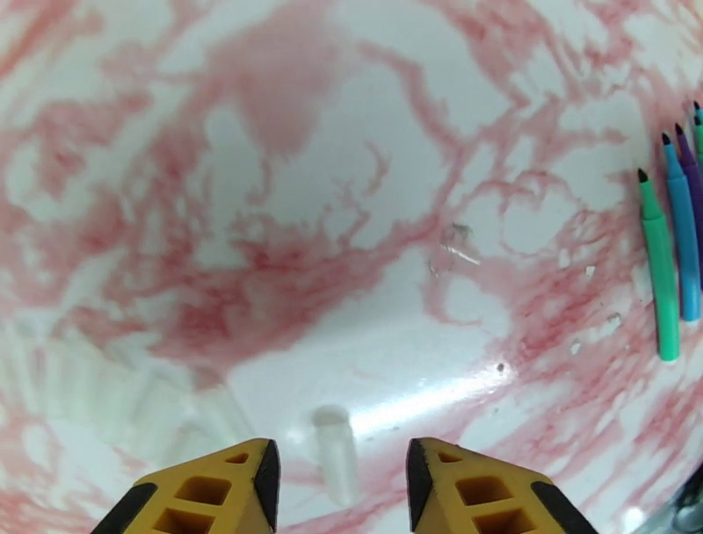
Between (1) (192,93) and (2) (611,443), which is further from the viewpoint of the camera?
(2) (611,443)

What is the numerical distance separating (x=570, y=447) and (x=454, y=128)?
0.588ft

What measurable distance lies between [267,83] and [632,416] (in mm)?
271

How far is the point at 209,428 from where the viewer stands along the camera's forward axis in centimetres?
13.8

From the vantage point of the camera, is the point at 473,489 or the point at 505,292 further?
the point at 505,292

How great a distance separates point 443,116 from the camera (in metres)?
0.13

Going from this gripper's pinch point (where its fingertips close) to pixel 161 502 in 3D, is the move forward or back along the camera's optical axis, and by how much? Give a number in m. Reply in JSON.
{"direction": "back", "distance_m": 0.035}

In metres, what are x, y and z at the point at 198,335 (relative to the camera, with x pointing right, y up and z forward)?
(-0.055, -0.024, 0.131)

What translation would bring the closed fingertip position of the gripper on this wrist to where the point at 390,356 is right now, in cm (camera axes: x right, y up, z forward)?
(1.5, 1.6, 5.0)

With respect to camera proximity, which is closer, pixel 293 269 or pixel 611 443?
pixel 293 269

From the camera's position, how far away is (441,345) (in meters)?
0.14

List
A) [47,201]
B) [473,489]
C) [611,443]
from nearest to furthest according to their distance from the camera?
[473,489]
[47,201]
[611,443]

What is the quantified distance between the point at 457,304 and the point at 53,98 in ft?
0.64

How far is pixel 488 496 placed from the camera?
6.7 cm

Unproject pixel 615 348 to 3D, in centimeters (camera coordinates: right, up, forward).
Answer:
(14.6, -4.1, 15.5)

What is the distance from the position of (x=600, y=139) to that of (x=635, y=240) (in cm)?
5.6

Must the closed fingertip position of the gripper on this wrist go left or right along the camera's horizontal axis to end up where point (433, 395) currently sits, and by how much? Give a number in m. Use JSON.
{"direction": "right", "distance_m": 0.034}

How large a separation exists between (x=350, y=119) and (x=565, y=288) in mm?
116

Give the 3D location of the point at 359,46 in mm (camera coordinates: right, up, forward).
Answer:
(6, 85, 121)

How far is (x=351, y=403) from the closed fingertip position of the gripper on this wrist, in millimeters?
52

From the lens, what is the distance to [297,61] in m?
0.12

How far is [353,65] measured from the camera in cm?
12.2

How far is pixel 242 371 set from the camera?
135mm

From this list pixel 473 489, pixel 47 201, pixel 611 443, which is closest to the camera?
pixel 473 489

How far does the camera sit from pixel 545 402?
0.502 feet

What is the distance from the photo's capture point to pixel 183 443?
0.452 feet

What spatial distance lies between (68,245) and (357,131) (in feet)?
0.41
